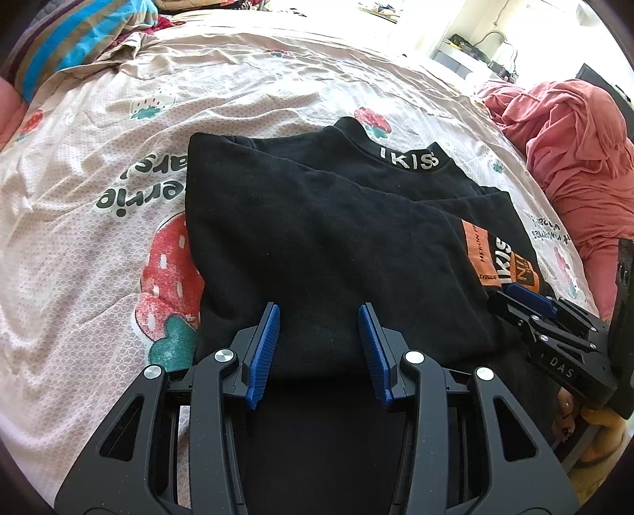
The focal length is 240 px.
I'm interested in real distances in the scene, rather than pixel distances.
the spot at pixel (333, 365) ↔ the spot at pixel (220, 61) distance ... 0.438 m
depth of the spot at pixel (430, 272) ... 0.157 m
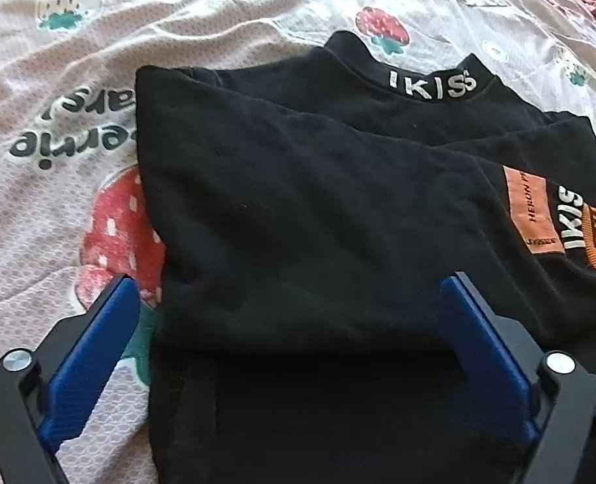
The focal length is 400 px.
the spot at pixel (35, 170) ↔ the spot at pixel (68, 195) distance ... 0.027 m
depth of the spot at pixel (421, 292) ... 0.178 m
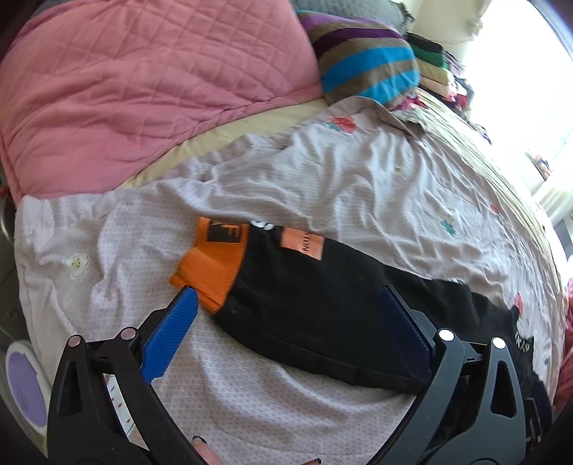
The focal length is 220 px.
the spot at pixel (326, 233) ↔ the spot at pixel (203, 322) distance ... 0.147 m
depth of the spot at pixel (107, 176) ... 0.197 m
